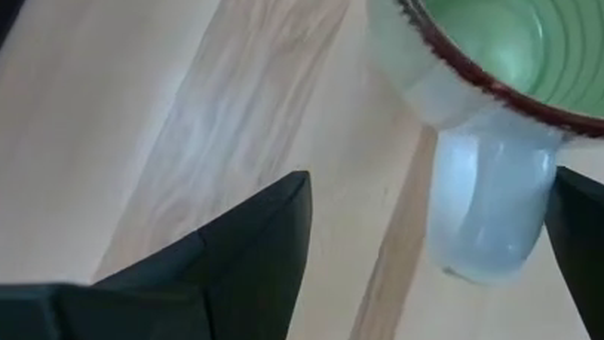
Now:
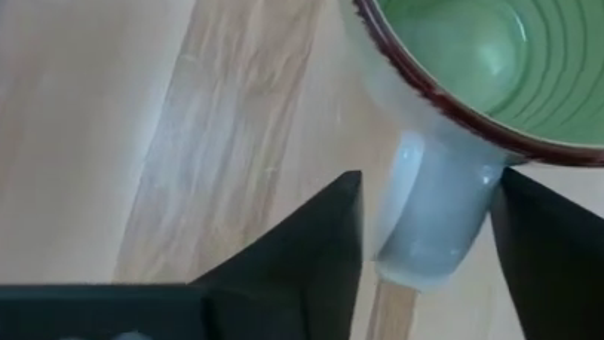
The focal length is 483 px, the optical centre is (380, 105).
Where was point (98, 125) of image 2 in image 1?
[136, 58]
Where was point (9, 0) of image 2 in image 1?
out of view
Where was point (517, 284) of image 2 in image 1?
on the gripper
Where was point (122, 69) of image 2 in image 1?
[165, 9]
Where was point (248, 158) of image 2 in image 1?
[272, 107]
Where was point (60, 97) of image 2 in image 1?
[104, 28]
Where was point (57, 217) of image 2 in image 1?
[85, 139]
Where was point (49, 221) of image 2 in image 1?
[78, 142]
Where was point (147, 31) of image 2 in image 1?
out of view
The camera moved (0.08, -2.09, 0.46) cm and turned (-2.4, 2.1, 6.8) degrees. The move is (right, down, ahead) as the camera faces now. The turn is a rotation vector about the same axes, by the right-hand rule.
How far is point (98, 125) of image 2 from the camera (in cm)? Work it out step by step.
Same point in image 1: (136, 58)
Lens distortion: small
Corrected for the turn = (136, 58) rotated by (2.4, -2.1, -6.8) degrees = (107, 67)
Parallax in y = 67 − 125 = -58 px
Pixels from centre = 67 − 105 = -38 px
Depth = (focal length × move down − pixels from centre × move ahead) / parallax = (483 × (-2.09) − (-38) × 0.46) / (-58) = (-1009.47 − (-17.48)) / (-58) = -991.99 / (-58) = 17.1 cm
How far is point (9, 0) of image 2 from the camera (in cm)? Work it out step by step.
Same point in image 1: out of view, so can't triangulate
Estimated depth ≈ 17.4 cm
